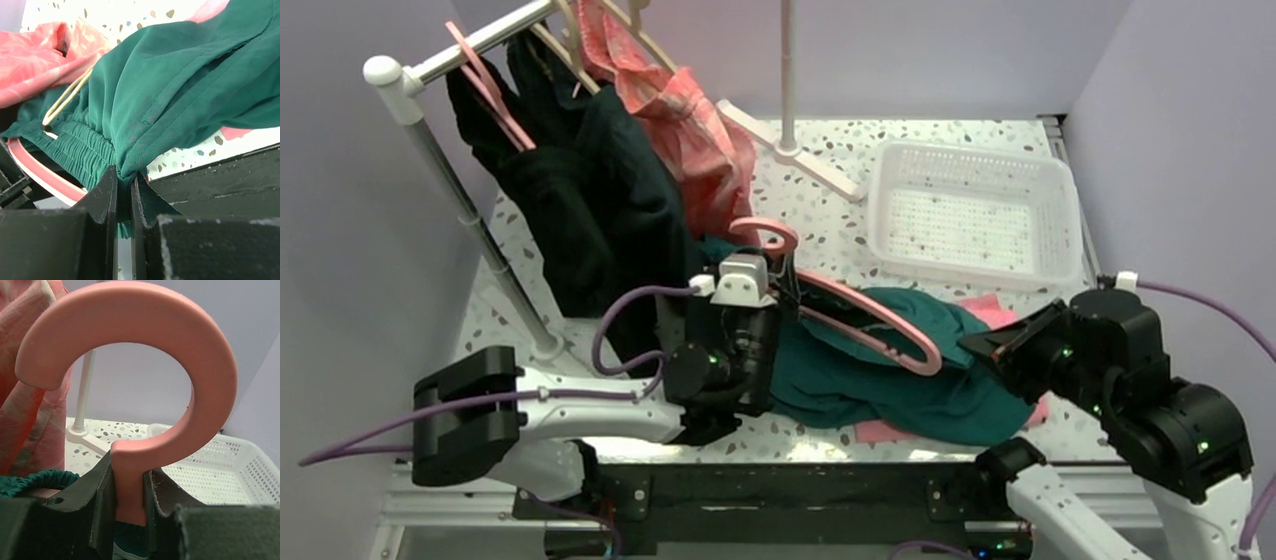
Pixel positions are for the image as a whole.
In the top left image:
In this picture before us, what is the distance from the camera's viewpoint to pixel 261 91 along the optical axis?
283 mm

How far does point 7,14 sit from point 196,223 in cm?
103.4

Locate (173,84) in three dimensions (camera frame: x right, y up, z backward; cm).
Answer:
(2.1, 3.5, -14.7)

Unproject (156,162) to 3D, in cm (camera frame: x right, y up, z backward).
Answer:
(4.0, -5.5, -56.5)

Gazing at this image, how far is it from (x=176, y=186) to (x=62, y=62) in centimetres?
40.4

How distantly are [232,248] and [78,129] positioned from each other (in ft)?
0.673

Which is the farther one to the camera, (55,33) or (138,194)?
(55,33)

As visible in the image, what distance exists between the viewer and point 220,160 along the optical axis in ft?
1.435

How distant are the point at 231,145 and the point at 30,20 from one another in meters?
0.786

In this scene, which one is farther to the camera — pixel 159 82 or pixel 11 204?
pixel 11 204

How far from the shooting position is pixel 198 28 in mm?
286

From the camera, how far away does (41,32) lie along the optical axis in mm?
696

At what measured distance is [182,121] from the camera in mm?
141

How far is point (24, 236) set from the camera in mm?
30

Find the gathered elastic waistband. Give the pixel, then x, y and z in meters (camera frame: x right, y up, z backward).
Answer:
(81, 146), at (-0.054, -0.006, -0.209)

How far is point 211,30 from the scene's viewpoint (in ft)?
0.925

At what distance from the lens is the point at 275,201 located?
384mm

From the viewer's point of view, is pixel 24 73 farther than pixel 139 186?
Yes
